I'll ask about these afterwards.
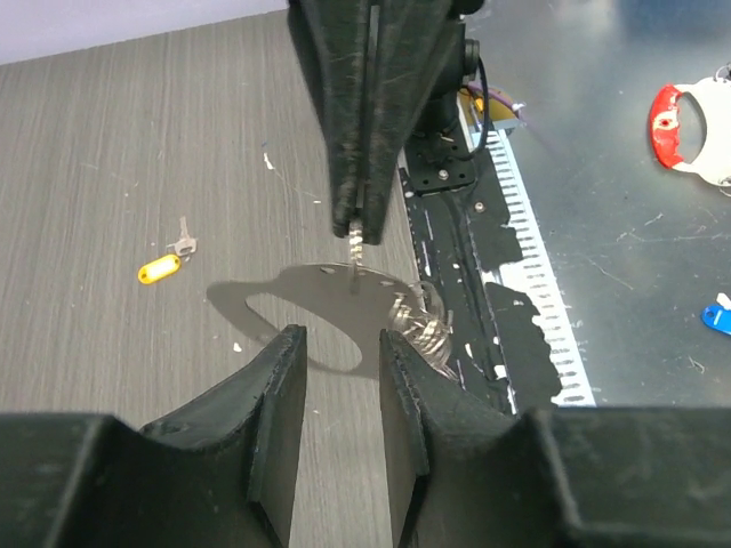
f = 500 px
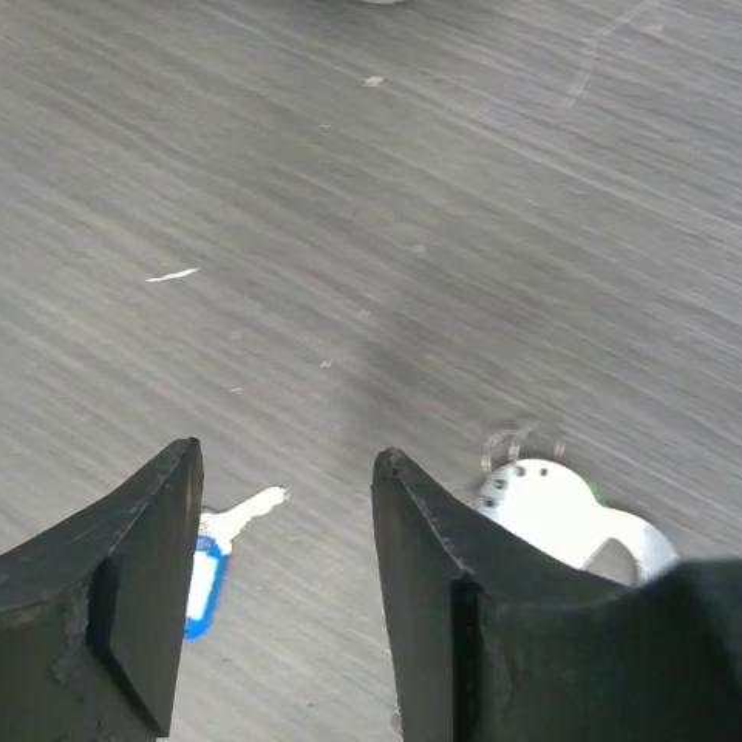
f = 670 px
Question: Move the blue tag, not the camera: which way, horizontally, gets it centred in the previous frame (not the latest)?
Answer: left

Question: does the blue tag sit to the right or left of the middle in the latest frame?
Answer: left

